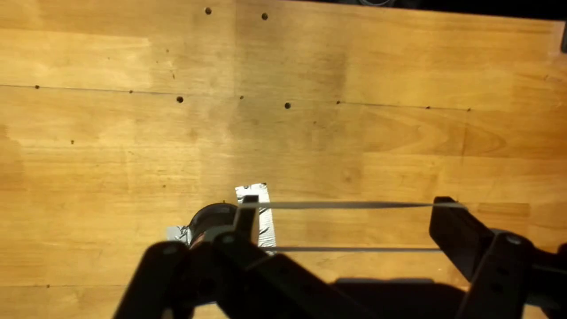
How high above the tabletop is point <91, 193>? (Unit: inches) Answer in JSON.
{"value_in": 0.0}

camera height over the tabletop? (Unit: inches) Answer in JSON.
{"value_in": 19.5}

